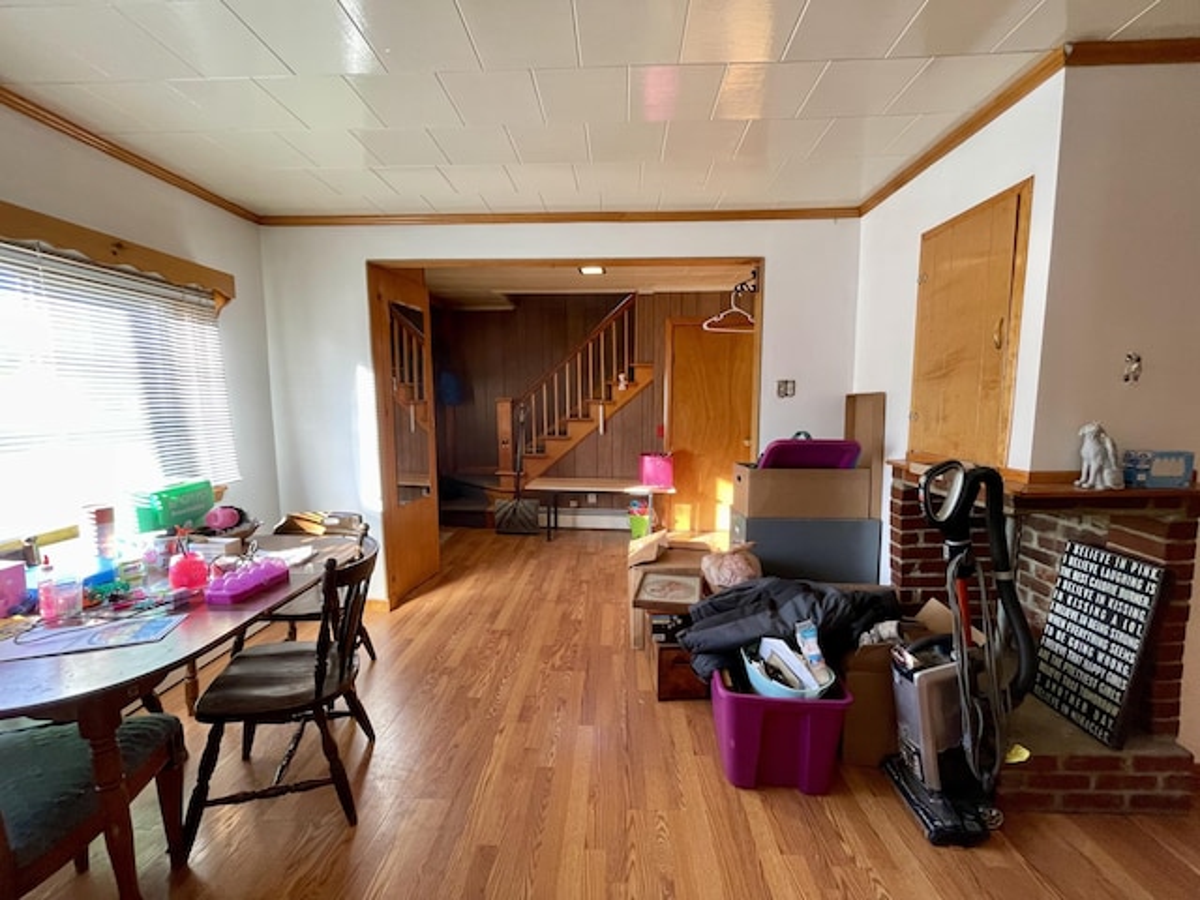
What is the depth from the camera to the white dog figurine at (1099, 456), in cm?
162.2
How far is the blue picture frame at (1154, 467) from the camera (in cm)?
162.3
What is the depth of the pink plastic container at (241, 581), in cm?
162.3
